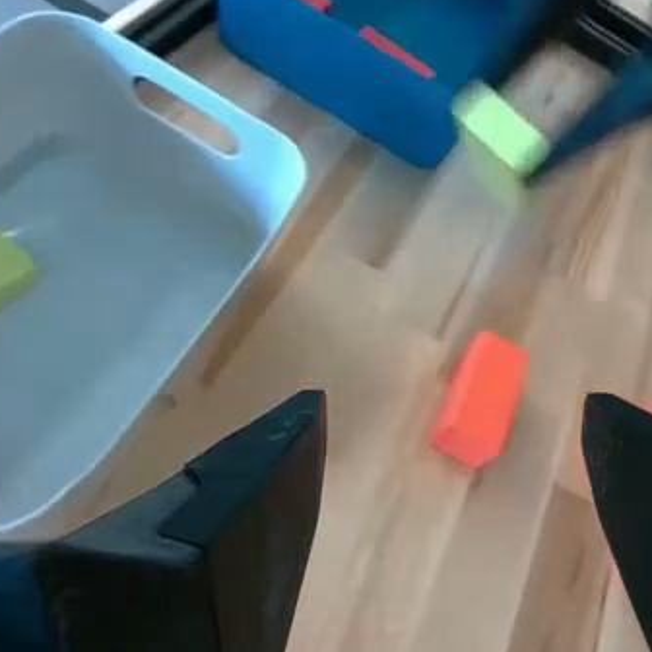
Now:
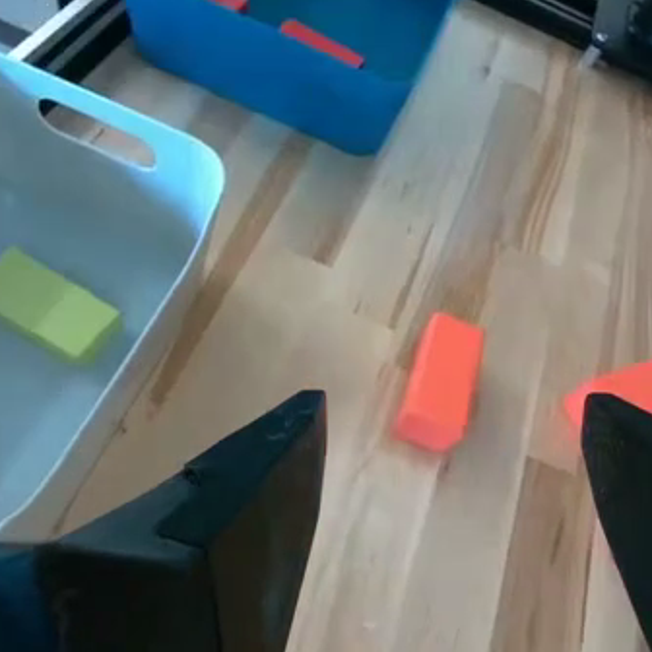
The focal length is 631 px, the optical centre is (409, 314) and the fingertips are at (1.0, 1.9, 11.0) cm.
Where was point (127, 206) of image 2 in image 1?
[201, 190]
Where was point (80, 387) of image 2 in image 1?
[140, 360]
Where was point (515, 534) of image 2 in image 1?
[537, 556]
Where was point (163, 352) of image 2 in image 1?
[218, 336]
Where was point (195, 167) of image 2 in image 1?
[277, 161]
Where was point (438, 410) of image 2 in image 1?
[476, 426]
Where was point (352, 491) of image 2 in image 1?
[385, 495]
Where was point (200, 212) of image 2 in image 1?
[276, 205]
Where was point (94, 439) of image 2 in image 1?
[148, 412]
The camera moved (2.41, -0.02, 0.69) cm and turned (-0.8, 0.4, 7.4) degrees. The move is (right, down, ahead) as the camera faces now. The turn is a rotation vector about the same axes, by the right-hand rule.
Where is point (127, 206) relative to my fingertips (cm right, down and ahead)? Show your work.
Match in image 1: (201, 190)
Lens distortion: small
With the camera's turn undone = (201, 190) rotated by (0.8, -0.4, -7.4) degrees = (181, 209)
Shift in x = 181 - 127 = 54 px
Pixels from centre = 181 - 409 = -228 px
Depth = (focal length * move right - pixels from centre * move ahead) / shift = (631 * 2.41 - (-228) * 0.69) / 54 = (1520.71 - (-157.32)) / 54 = 1678.03 / 54 = 31.1 cm
Right of the camera = (x - centre x) * depth / focal length = (127 - 409) * 31.1 / 631 = -13.9 cm
Down from the camera = (y - centre y) * depth / focal length = (206 - 314) * 31.1 / 631 = -5.3 cm
From the fingertips = (right, down, depth) - fingertips = (-13.9, -5.3, 31.1) - (1.0, 1.9, 11.0) = (-14.9, -7.2, 20.1) cm
Would closing now pinch that exact spot? no
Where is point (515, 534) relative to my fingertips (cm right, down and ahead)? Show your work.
Match in image 1: (537, 556)
Lens distortion: small
With the camera's turn undone = (537, 556) rotated by (0.8, -0.4, -7.4) degrees = (561, 528)
Shift in x = 561 - 515 = 46 px
Pixels from centre = 561 - 409 = 152 px
Depth = (focal length * move right - pixels from centre * move ahead) / shift = (631 * 2.41 - 152 * 0.69) / 46 = (1520.71 - 104.88) / 46 = 1415.83 / 46 = 30.8 cm
Right of the camera = (x - centre x) * depth / focal length = (515 - 409) * 30.8 / 631 = 5.2 cm
Down from the camera = (y - centre y) * depth / focal length = (534 - 314) * 30.8 / 631 = 10.7 cm
From the fingertips = (right, down, depth) - fingertips = (5.2, 10.7, 30.8) - (1.0, 1.9, 11.0) = (4.2, 8.8, 19.8) cm
Would closing now pinch that exact spot? no
